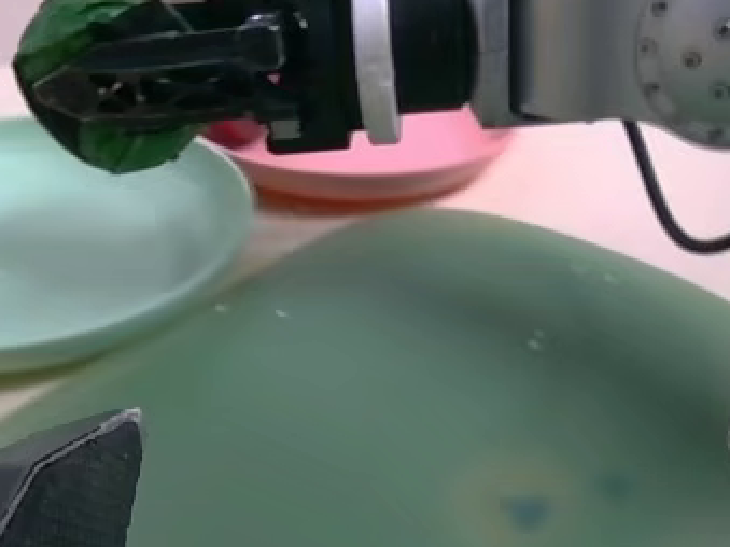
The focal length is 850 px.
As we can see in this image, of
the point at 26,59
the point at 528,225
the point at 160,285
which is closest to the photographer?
the point at 26,59

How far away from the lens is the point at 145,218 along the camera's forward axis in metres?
0.381

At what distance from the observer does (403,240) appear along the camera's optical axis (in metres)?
0.381

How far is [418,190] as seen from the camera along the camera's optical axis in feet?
1.338

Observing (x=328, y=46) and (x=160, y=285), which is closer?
(x=328, y=46)

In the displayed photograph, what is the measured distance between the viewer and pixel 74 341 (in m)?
0.284

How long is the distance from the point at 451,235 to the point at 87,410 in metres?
0.179

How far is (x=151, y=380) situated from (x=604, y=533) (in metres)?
0.156

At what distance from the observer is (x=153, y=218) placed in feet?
1.250

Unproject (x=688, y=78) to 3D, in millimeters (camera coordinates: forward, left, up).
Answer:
(250, -92, 55)

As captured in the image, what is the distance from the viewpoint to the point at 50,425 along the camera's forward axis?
269 mm

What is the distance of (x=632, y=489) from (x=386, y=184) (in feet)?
0.629

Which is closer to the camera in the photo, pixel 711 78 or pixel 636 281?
pixel 711 78

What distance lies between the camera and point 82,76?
0.272m

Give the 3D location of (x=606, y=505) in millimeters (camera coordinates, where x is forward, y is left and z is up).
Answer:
(250, -72, -69)

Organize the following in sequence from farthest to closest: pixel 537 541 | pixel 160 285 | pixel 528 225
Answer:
pixel 528 225 → pixel 160 285 → pixel 537 541

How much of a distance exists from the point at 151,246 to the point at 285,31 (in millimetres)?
132

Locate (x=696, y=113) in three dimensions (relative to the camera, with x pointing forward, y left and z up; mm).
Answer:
(255, -96, 46)

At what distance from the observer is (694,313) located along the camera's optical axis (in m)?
0.339

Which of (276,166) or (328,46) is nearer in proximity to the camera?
(328,46)

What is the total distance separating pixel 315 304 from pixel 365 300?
0.020 meters

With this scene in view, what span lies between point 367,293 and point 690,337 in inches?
4.92

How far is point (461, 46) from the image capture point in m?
0.273
